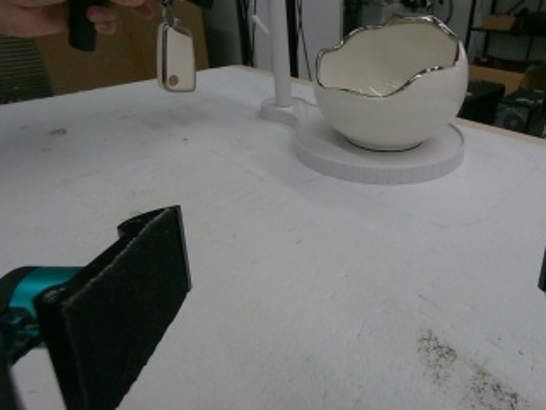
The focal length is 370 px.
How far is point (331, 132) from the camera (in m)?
0.374
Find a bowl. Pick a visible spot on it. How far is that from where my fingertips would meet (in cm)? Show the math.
Where the fingertips would meet: at (353, 226), depth ≈ 11.2 cm
Bowl: at (383, 101), depth ≈ 28.0 cm
Ahead = object depth - fingertip depth = 28.0 - 11.2 = 16.8 cm
Right of the fingertips ≈ 3.6 cm
Down from the fingertips ≈ -8.4 cm
Distance = √(ahead² + right² + down²) = √(16.8² + 3.6² + (-8.4)²) = 19.1 cm
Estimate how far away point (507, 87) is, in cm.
221.3
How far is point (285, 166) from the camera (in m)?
0.339
